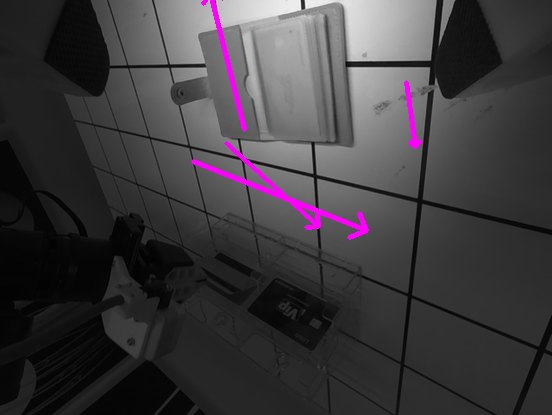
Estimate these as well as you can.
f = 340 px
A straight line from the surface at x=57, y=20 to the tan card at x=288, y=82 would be 22.5 centimeters long.
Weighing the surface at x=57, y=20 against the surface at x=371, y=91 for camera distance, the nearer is the surface at x=57, y=20.
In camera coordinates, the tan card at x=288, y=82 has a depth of 28.2 centimeters.
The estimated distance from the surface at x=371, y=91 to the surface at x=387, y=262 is 15.3 centimeters.
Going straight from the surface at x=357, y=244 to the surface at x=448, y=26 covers 25.4 centimeters.
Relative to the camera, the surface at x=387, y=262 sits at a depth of 31.2 centimeters.
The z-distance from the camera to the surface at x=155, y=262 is 32.5 centimeters.
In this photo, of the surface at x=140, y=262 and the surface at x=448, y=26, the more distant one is the surface at x=140, y=262.
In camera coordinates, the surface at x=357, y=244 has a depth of 32.7 centimeters.
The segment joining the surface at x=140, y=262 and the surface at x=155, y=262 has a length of 1.9 centimeters.
